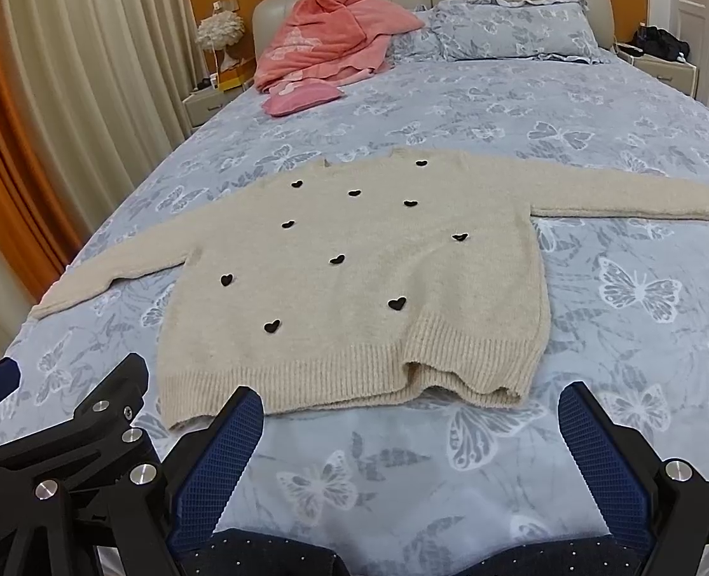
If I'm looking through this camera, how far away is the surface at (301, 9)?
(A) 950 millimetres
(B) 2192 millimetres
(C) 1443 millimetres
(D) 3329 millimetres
C
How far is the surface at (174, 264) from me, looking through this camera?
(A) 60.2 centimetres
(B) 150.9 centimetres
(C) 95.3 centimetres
A
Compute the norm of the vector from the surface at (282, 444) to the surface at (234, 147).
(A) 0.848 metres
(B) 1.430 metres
A
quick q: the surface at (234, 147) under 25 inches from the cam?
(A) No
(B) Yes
A
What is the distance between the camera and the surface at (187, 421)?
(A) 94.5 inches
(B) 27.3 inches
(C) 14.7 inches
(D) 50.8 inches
C
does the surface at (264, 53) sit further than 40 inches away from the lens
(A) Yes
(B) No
A
